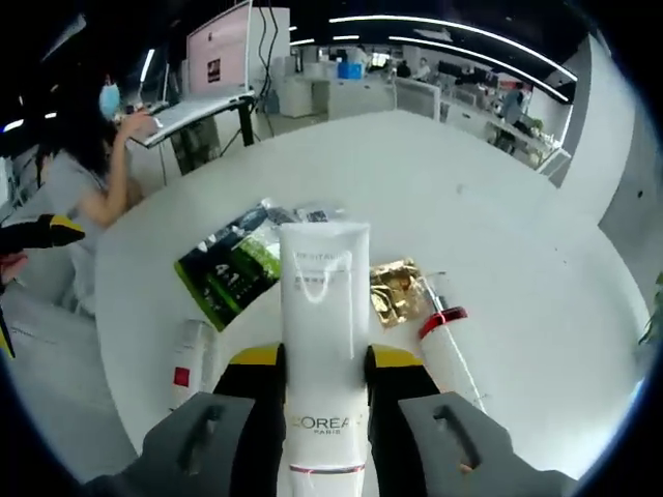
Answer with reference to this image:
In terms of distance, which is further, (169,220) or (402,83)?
(402,83)

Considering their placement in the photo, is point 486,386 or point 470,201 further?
point 470,201

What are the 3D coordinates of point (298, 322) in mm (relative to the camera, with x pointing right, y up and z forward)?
(-15, -37, 107)

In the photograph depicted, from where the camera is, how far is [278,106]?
317.7 cm

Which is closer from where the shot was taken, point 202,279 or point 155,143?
point 202,279

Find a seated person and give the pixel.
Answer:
(78, 186)

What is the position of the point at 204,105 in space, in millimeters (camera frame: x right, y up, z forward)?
(-259, 304, 332)

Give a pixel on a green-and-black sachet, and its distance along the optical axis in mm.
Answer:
[230, 274], 213 mm

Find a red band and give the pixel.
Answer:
(436,324)

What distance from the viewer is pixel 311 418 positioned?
3.57 inches

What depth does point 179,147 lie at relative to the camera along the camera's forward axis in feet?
4.088

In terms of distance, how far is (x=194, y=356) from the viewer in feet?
0.430

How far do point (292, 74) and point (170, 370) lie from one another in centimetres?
414.4

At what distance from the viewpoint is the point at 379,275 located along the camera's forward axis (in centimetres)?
21.5

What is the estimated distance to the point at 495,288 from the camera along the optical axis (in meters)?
0.203

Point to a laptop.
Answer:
[212,67]

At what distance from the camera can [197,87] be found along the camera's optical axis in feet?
1.424

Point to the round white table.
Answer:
[539, 311]

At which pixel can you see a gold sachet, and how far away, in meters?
(395,291), 0.202 meters

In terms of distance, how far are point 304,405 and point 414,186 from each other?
349mm

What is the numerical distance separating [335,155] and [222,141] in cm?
164.0

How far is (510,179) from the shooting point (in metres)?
0.420

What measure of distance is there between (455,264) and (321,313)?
0.637 ft
